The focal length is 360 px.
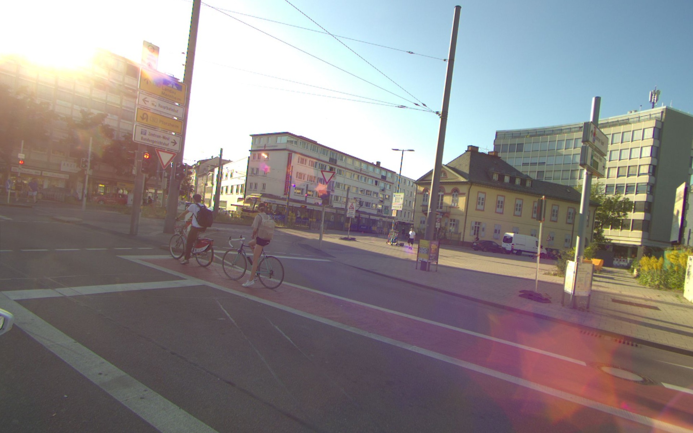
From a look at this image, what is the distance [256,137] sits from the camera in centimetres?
7029

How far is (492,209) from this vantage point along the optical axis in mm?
52061

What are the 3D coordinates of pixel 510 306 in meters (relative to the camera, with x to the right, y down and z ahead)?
(4.20, 2.01, 9.18)

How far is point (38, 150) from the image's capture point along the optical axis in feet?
135

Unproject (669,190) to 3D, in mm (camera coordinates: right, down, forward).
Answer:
(58600, -6222, 64932)

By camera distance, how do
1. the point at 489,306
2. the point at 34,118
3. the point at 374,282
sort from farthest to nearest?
the point at 34,118 > the point at 374,282 > the point at 489,306

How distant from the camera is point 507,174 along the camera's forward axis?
53.9m

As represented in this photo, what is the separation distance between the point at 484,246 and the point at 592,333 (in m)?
35.3

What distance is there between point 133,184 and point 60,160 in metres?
8.53

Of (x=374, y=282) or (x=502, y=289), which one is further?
(x=502, y=289)

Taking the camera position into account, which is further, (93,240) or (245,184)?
(245,184)

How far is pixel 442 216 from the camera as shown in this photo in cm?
5338

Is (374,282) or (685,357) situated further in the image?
(374,282)

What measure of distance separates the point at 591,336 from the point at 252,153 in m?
69.8

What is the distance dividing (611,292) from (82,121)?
167 feet

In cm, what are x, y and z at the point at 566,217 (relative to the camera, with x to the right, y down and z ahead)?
(3482, -130, 5685)

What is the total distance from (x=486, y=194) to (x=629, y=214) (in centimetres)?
3483

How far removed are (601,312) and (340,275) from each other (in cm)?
742

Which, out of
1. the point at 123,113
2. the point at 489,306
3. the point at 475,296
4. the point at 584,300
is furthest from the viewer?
the point at 123,113

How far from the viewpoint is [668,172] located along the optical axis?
6455cm

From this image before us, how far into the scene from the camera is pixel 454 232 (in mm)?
51414

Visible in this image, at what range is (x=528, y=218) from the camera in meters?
54.3

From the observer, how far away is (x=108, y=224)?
1680 cm
